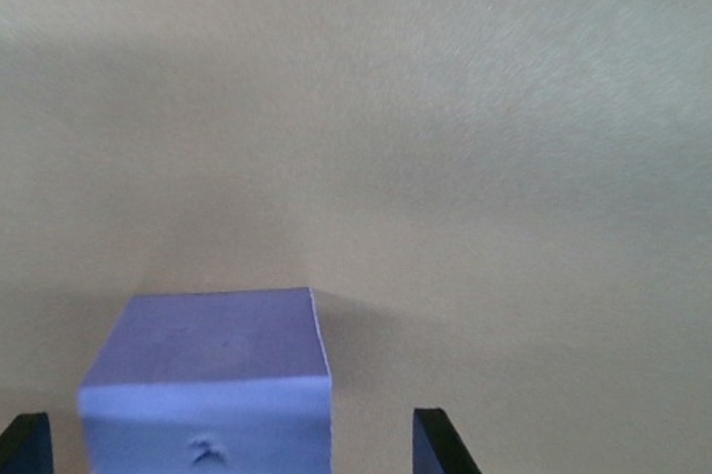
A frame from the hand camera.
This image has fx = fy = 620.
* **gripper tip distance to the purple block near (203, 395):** 0.024 metres.
